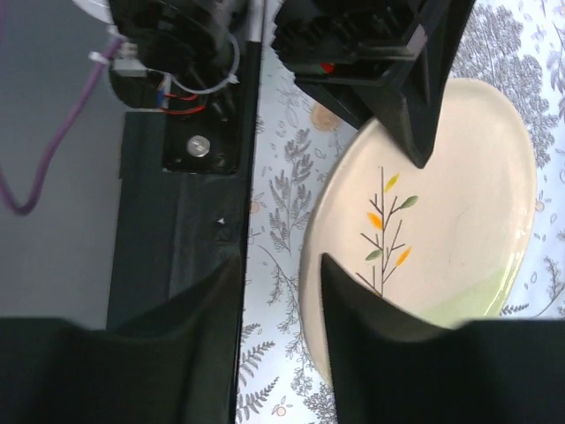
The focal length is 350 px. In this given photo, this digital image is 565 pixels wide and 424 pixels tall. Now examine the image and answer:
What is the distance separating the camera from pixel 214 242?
0.308 m

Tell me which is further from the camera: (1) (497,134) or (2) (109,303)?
(2) (109,303)

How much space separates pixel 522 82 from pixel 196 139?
288mm

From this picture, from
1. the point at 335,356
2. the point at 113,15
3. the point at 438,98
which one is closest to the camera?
the point at 335,356

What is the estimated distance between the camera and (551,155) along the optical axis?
28.7 cm

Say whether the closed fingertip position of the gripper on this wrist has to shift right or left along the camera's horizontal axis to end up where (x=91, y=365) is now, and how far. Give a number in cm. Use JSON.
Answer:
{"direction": "left", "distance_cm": 2.0}

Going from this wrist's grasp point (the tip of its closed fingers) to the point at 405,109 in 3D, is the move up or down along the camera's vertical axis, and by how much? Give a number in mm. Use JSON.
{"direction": "up", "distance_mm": 65}

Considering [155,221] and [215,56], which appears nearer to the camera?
[215,56]

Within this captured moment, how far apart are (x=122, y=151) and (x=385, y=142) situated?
0.252m

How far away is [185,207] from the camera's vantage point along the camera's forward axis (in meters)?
0.314

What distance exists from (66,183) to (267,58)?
223 mm

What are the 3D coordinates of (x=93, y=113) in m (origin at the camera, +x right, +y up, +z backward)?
(-0.183, 0.099, -0.331)

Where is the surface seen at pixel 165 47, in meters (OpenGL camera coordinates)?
(-0.074, 0.107, -0.217)

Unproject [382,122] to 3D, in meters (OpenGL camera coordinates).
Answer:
(0.047, 0.044, -0.163)

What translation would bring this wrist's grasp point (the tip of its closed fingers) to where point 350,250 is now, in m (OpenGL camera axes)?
(0.038, 0.000, -0.038)

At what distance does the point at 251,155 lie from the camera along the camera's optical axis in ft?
1.026

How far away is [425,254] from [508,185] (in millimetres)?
83

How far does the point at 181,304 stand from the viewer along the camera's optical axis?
9.0 centimetres

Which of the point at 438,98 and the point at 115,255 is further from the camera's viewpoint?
the point at 115,255

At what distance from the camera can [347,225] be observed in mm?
182

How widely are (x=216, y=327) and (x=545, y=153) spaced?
319mm

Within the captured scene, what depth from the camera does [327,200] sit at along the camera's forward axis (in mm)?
170

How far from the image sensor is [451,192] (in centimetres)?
21.6

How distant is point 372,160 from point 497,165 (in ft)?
0.353

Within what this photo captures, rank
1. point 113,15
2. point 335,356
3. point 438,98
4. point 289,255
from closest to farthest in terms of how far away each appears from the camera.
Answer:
point 335,356 → point 438,98 → point 113,15 → point 289,255

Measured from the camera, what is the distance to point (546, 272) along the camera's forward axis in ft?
0.915

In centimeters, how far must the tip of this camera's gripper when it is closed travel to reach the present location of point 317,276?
3.0
